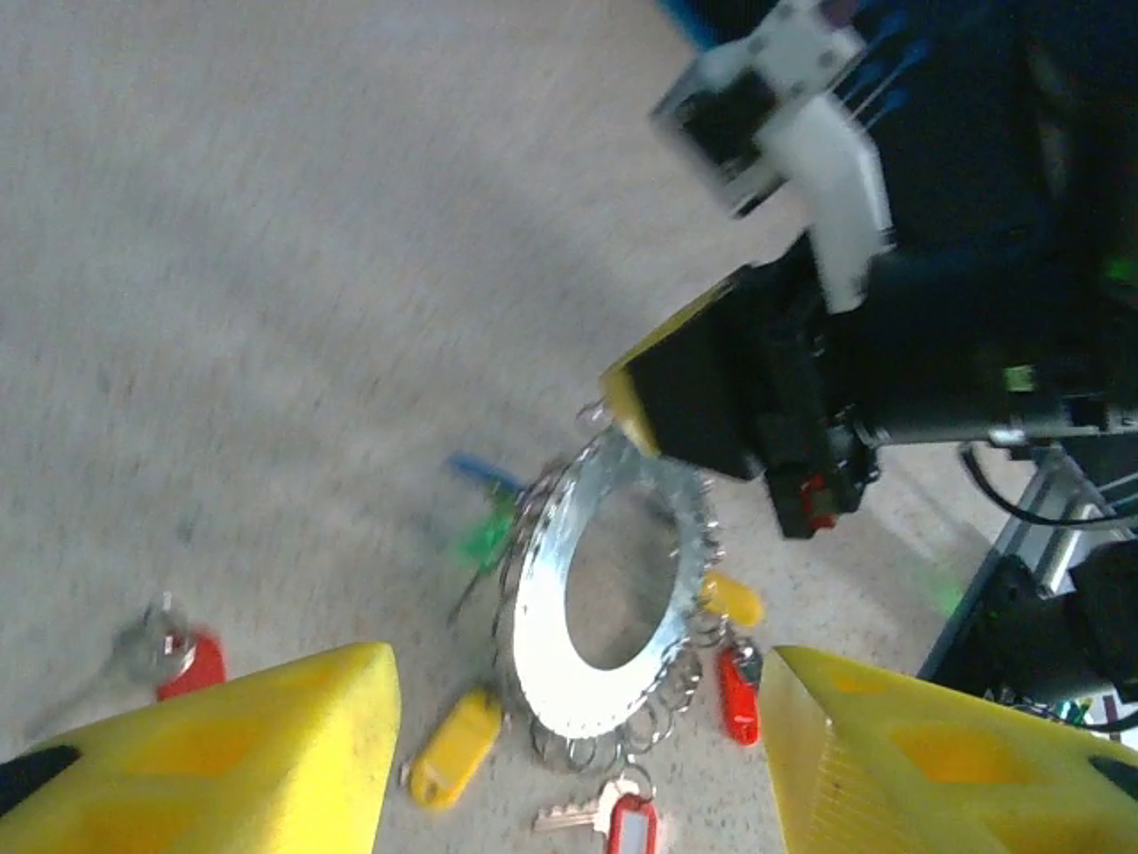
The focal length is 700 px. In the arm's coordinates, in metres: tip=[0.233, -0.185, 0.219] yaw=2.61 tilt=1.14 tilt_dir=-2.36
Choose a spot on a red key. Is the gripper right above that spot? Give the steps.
Red key: at (633, 813)
Where the gripper would land: (296, 810)
Gap right in the picture ≈ 0.143 m
Gap up in the picture ≈ 0.007 m
Picture right, in the arm's axes = (cos(yaw), sin(yaw)) = (cos(2.61), sin(2.61)) = (-0.862, 0.507)
Picture up, in the arm's axes = (-sin(yaw), cos(yaw)) = (-0.507, -0.862)
Move = gap right × picture right + gap up × picture up = 0.143 × (-0.862, 0.507) + 0.007 × (-0.507, -0.862) = (-0.127, 0.066) m
New position = tip + move = (0.233, -0.185) + (-0.127, 0.066) = (0.106, -0.119) m
Length of the move = √((-0.127)² + 0.066²) = 0.143 m
Lined up (within 0.02 m)? 0.143 ≥ 0.02, so no
